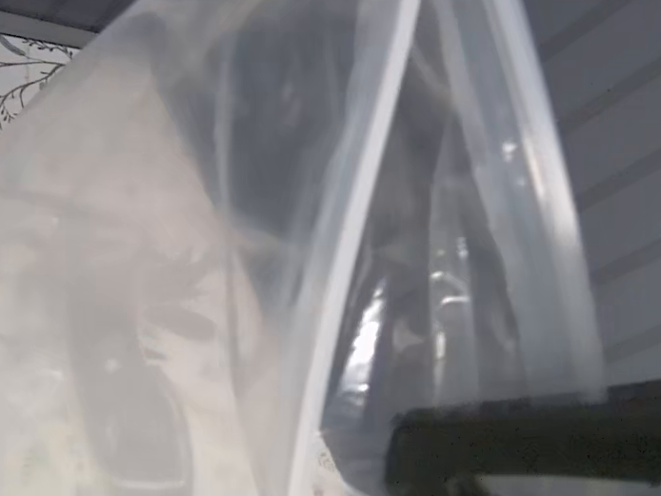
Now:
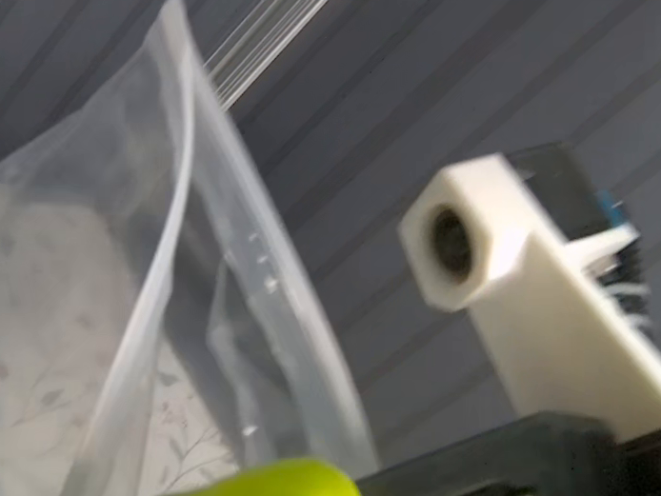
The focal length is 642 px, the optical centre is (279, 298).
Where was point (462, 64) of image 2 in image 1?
out of view
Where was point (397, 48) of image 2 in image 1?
out of view
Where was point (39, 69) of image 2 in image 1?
out of view
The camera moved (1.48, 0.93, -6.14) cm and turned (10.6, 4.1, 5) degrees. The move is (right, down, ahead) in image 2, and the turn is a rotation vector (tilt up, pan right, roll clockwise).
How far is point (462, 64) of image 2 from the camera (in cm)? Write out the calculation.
Same point in image 1: out of view, so can't triangulate
Depth ~ 60.5 cm
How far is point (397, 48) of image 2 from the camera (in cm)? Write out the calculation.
Same point in image 1: out of view, so can't triangulate
Depth ~ 63.2 cm
